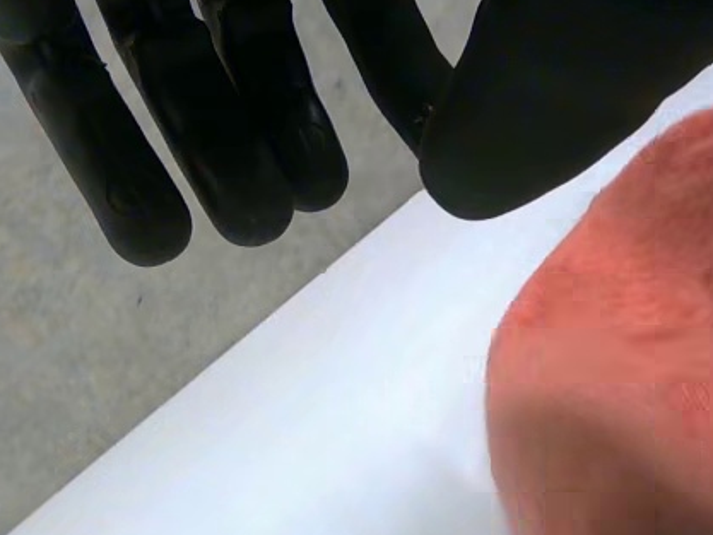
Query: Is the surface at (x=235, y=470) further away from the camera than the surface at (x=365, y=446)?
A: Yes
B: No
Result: A
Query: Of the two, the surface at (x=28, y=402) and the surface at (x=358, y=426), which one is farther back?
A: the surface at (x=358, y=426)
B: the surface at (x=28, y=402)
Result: B
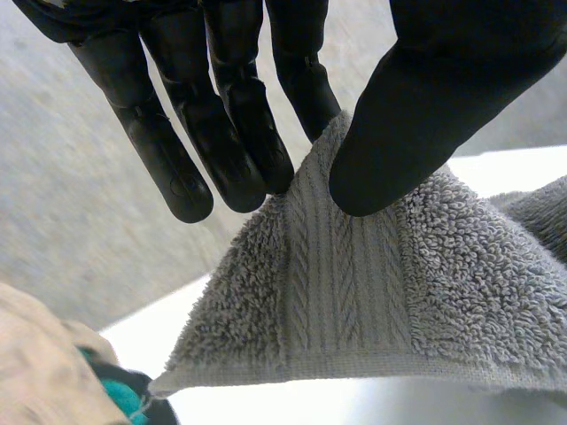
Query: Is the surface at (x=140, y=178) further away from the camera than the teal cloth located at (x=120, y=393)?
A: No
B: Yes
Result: B
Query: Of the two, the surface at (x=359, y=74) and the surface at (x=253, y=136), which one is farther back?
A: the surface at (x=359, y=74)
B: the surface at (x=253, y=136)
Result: A
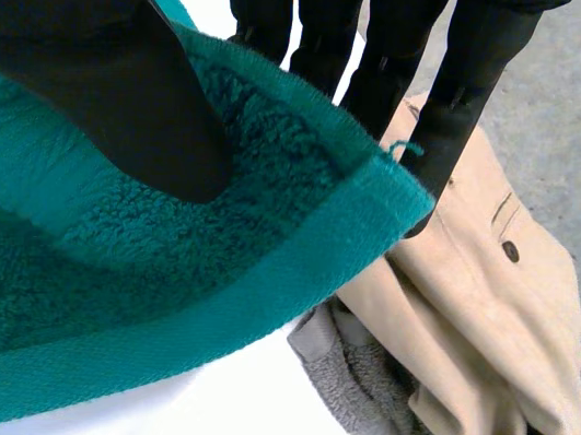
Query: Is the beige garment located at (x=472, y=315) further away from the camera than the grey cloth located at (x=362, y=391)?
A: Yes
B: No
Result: B
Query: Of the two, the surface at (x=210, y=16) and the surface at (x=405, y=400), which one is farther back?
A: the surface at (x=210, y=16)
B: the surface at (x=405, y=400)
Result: A
